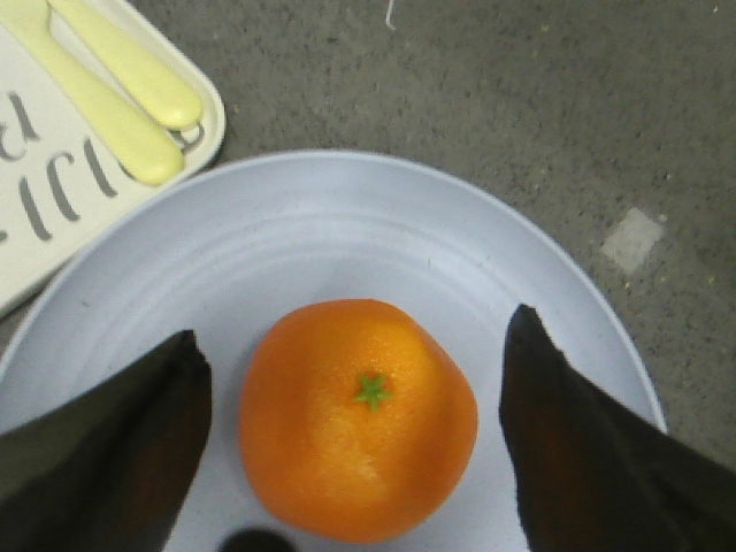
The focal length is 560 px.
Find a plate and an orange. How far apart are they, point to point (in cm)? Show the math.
Plate: at (346, 219), depth ≈ 23.4 cm
Orange: at (358, 421), depth ≈ 15.5 cm
Difference in the image plane ≈ 6.0 cm
Depth difference = 23.4 - 15.5 = 7.9 cm
Distance = √(difference in the image plane² + depth difference²) = √(6.0² + 7.9²) = 9.9 cm
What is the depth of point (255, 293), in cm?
22.3
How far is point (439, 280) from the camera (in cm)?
23.7
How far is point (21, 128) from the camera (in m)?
0.237
